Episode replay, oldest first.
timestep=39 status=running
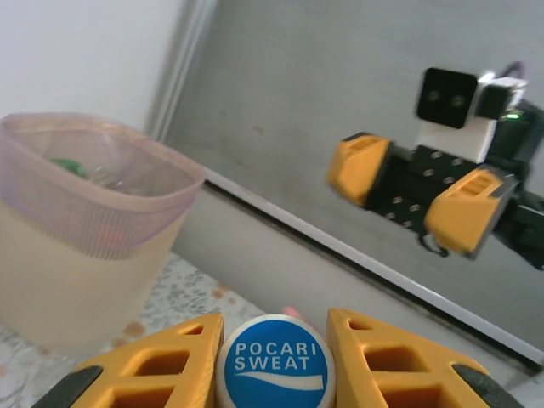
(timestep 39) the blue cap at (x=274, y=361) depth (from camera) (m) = 0.077
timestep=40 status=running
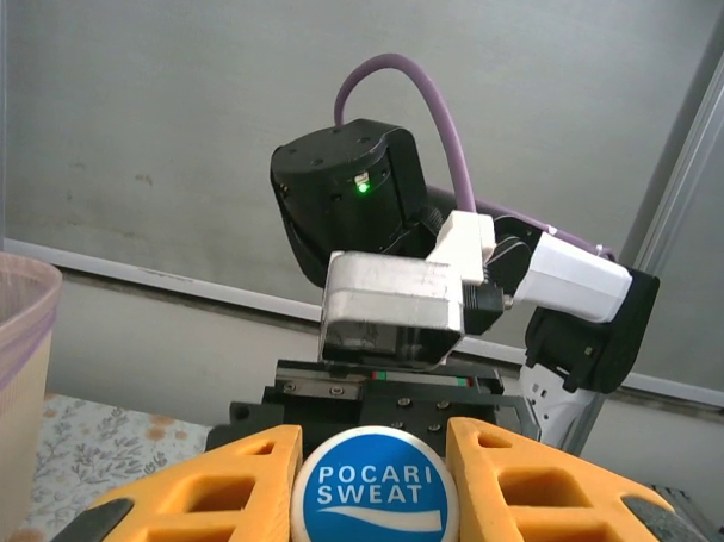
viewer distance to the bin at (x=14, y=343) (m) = 0.415
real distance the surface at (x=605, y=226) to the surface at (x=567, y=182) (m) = 0.104
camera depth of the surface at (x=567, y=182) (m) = 0.758
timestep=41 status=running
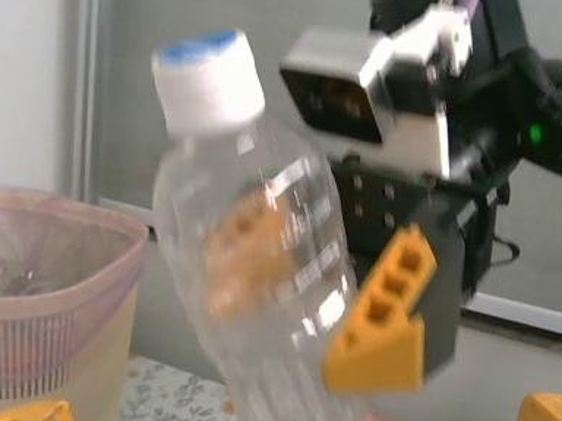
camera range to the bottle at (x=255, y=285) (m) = 0.189
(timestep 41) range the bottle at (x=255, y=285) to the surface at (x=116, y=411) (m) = 0.538
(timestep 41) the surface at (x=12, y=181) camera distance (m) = 0.861
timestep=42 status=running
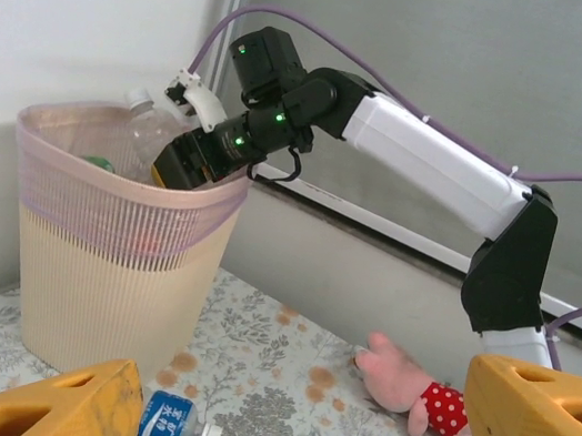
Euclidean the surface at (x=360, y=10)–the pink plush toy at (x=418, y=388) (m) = 0.640
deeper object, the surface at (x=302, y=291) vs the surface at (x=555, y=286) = surface at (x=302, y=291)
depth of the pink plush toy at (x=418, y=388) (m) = 0.648
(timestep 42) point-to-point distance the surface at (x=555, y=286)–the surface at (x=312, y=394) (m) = 0.448
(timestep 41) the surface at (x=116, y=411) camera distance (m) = 0.653
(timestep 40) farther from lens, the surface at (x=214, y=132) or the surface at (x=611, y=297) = surface at (x=214, y=132)
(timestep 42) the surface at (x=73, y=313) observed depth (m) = 0.499
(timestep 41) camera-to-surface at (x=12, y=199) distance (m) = 0.679
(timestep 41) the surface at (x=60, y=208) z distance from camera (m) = 0.679
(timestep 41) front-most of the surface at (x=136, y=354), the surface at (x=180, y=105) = surface at (x=180, y=105)
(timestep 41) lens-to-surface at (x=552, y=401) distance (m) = 0.085
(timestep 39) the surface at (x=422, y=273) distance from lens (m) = 0.766
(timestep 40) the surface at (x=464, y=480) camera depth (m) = 0.071
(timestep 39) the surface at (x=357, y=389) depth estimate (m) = 0.055
